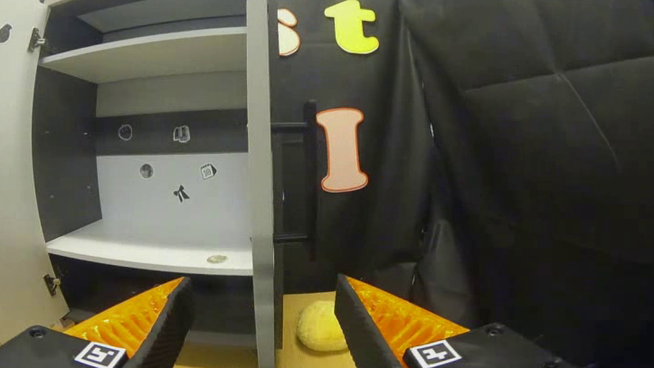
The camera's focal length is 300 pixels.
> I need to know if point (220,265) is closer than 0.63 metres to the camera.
Yes.
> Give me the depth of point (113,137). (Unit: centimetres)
39.8 centimetres.
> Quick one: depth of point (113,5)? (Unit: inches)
10.4 inches.
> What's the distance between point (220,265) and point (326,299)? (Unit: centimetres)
34.8 centimetres.
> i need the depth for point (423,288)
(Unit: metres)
0.608 metres.
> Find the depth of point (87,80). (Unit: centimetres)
33.5 centimetres.
